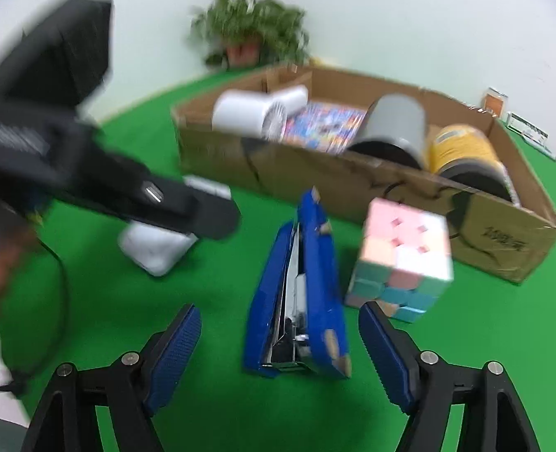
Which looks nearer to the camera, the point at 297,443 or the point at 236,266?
the point at 297,443

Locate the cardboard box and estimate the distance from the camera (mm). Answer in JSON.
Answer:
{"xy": [361, 182], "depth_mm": 195}

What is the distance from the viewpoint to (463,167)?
0.156m

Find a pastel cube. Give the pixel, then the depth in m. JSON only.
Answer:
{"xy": [403, 256], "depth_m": 0.126}

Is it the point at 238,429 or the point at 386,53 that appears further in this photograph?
the point at 386,53

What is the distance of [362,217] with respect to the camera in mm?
217

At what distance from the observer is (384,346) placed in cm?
8.0

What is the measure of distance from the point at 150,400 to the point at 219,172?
0.813 feet

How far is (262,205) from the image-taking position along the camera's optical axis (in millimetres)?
248

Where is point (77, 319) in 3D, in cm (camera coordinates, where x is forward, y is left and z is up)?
(15.8, 17.5, -7.9)

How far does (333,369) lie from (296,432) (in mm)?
48

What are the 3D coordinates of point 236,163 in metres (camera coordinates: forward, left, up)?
(0.254, 0.043, 0.064)

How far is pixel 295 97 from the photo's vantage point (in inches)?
11.93

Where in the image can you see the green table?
(499, 333)

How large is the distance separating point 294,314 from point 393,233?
7.4cm

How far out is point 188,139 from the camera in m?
0.262

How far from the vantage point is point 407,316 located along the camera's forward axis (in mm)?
151

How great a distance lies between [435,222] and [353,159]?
0.257 feet

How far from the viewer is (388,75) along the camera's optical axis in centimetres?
77.4

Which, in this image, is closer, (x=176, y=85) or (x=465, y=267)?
(x=465, y=267)

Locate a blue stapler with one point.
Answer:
(299,293)
